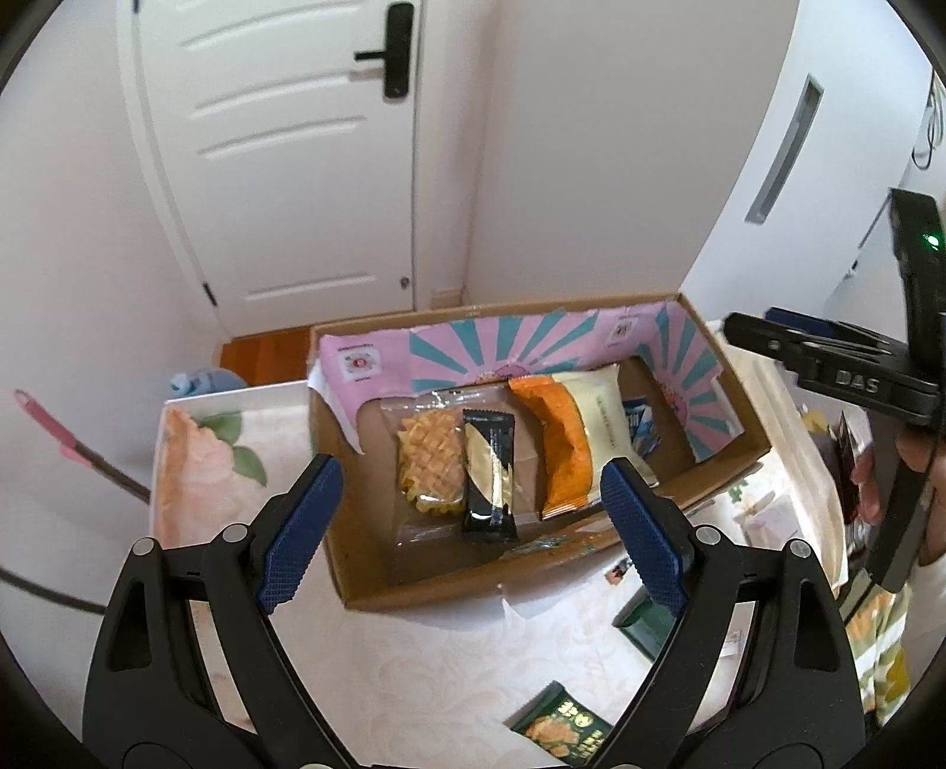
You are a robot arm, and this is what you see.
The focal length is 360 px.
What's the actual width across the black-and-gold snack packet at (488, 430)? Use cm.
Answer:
3.2
